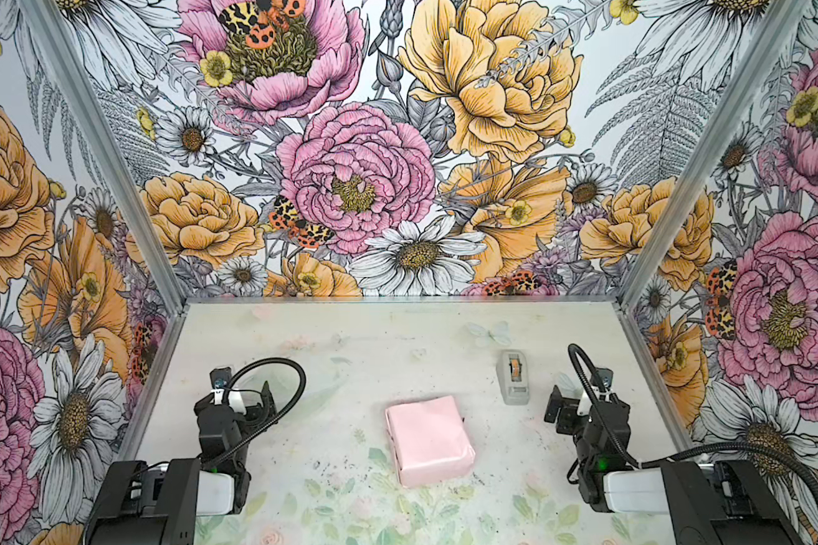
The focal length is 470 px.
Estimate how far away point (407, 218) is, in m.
1.103
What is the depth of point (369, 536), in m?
0.854
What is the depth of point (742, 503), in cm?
52.1
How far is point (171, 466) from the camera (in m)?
0.518
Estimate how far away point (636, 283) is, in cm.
122.9
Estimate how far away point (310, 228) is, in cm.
112.2
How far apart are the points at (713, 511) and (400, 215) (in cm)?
82.9
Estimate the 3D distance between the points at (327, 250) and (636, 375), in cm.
79.6
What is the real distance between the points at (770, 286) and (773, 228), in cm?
9.9
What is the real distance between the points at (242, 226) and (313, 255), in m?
0.181
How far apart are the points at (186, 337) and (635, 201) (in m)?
1.113
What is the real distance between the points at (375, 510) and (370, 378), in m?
0.311
